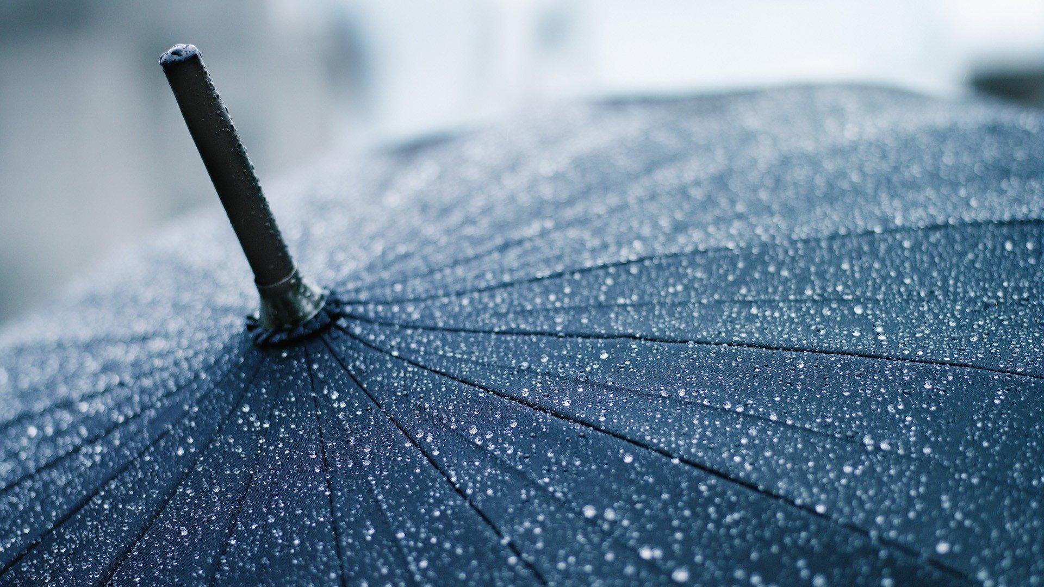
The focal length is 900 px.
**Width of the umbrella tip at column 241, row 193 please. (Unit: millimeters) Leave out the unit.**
9

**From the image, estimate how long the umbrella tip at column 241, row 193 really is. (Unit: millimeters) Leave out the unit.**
66

